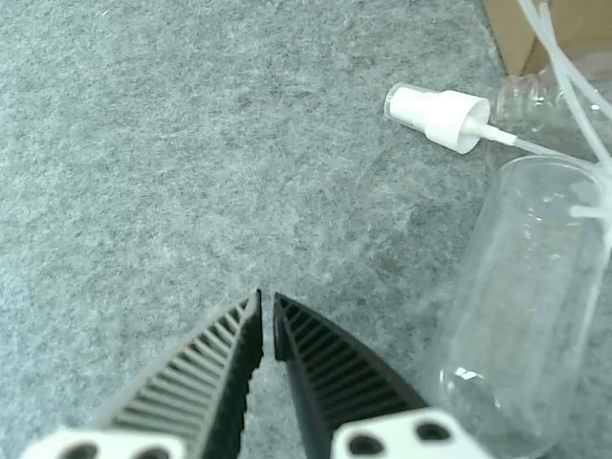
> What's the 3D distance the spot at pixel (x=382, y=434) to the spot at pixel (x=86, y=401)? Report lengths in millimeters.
150 millimeters
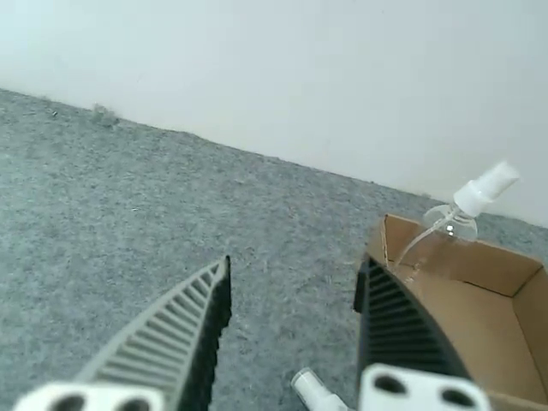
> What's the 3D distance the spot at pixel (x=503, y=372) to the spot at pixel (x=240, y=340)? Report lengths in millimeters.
222 millimeters
